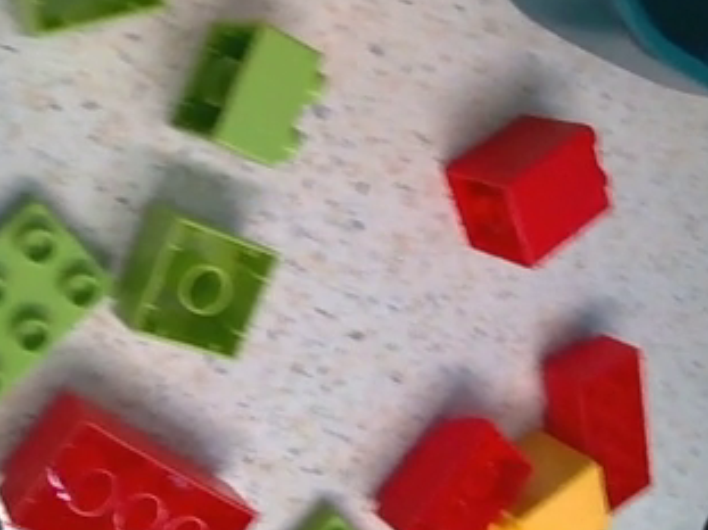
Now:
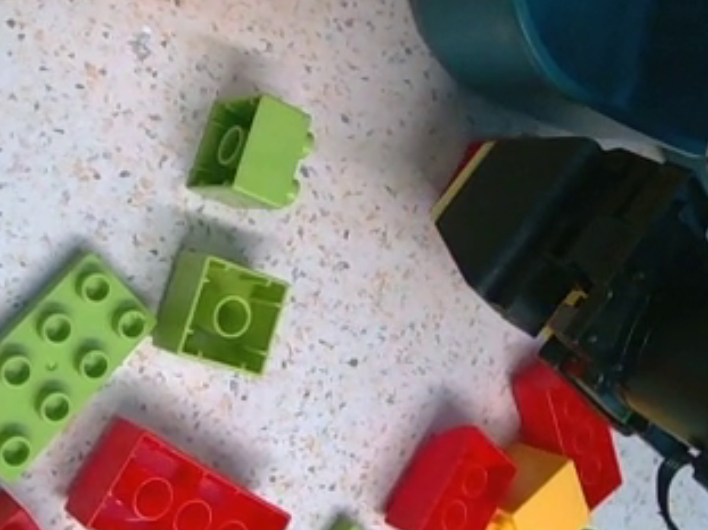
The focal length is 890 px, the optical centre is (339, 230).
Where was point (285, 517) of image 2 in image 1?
[250, 514]
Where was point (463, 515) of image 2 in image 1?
[462, 515]
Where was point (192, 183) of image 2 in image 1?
[174, 120]
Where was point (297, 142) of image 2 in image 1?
[300, 84]
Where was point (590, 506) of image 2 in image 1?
[611, 507]
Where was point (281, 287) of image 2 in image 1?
[268, 256]
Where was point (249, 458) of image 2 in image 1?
[221, 436]
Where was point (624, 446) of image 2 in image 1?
[660, 440]
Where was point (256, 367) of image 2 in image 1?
[227, 348]
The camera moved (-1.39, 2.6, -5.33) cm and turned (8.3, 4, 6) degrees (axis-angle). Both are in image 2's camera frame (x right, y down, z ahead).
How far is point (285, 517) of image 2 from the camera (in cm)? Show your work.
Match in image 1: (250, 514)
Lens distortion: small
Corrected for the turn = (250, 514) rotated by (-8.3, -4, -6) degrees = (219, 679)
Parallax in y = 679 - 517 = 162 px
Pixels from centre = 679 - 230 = 449 px
Depth = (focal length * move down - pixels from centre * move ahead) / parallax = (890 * 2.6 - 449 * (-5.33)) / 162 = (2314 - (-2393.17)) / 162 = 4707.17 / 162 = 29.1 cm
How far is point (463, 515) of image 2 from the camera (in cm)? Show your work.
Match in image 1: (462, 515)
Lens distortion: small
Corrected for the turn = (462, 515) rotated by (-8.3, -4, -6) degrees = (442, 649)
Parallax in y = 649 - 515 = 134 px
Pixels from centre = 649 - 230 = 419 px
Depth = (focal length * move down - pixels from centre * move ahead) / parallax = (890 * 2.6 - 419 * (-5.33)) / 134 = (2314 - (-2233.27)) / 134 = 4547.27 / 134 = 33.9 cm
